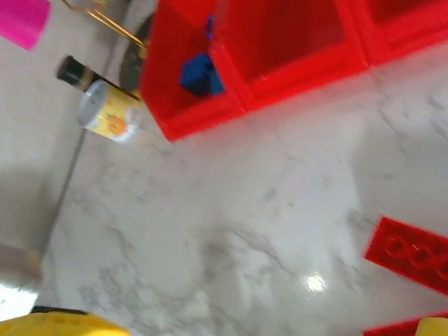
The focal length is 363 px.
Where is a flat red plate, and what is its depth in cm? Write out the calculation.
Position in the image: (427, 258)
Opposite edges: (417, 282), (437, 235)
Apparent size = √((437 − 417)² + (282 − 235)²) = 51 px
Actual size ≈ 3.1 cm
Distance = focal length × actual size ÷ apparent size = 363 × 3.1 ÷ 51 = 22.1 cm
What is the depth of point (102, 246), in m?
0.511
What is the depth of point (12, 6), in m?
0.507
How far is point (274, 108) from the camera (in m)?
0.370
